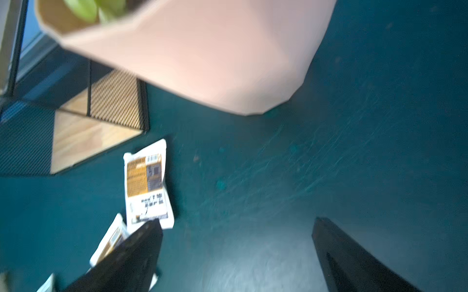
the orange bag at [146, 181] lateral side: left
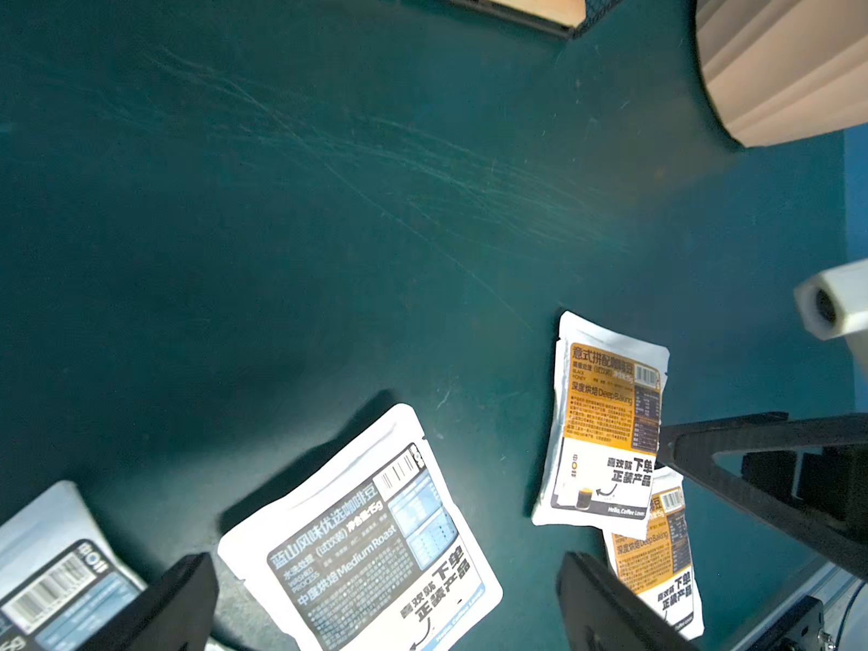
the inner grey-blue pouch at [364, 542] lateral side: left
